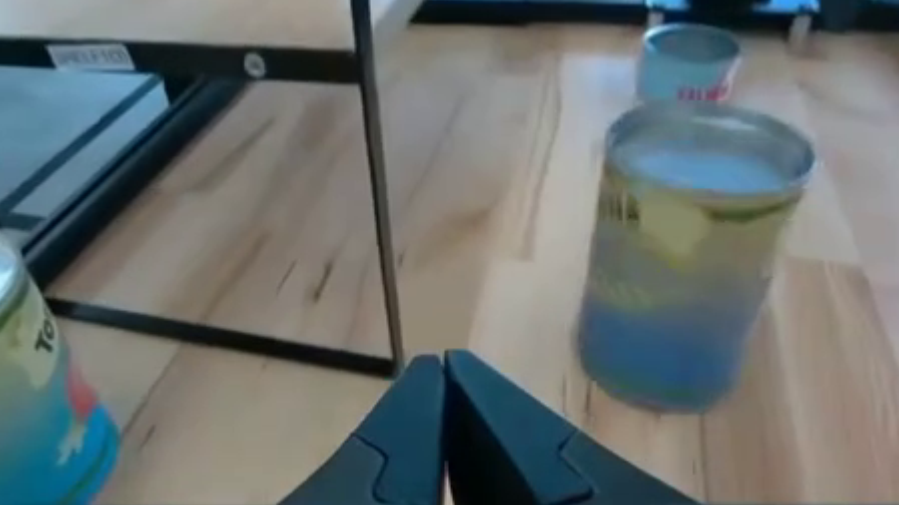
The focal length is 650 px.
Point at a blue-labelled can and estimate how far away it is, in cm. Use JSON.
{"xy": [707, 163], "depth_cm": 21.6}
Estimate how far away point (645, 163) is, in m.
0.215
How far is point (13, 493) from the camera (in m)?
0.220
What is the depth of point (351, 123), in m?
0.454
